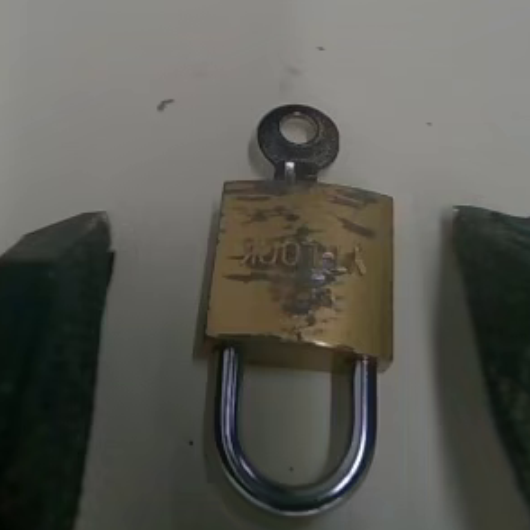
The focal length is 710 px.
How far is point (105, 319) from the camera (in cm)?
10.0
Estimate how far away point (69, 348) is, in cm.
8.7
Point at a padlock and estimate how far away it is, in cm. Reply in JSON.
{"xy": [303, 247], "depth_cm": 9.4}
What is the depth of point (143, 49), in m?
0.12
